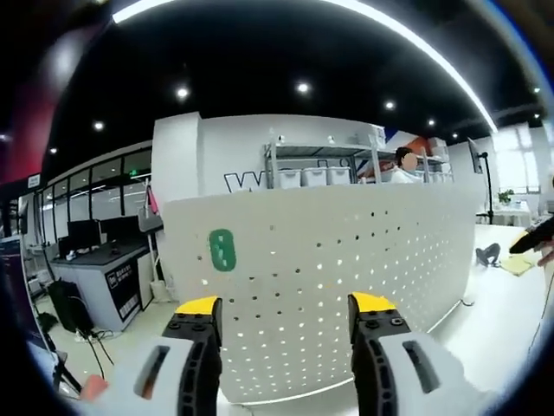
Of the two, the pegboard at pixel (363, 251) and the green hook at pixel (222, 250), the one nearest the camera is the green hook.
Seen from the camera, the point at (161, 236) lies at a depth of 203 centimetres.
From the lens, the point at (151, 282) is about 183 centimetres away.
The extra depth of the point at (297, 84) over the point at (333, 289) is 193 centimetres.
Looking at the point at (302, 120) and the point at (422, 232), what sits nearer the lens is the point at (422, 232).
From where the picture was taken, the point at (422, 130) is about 329 centimetres away.
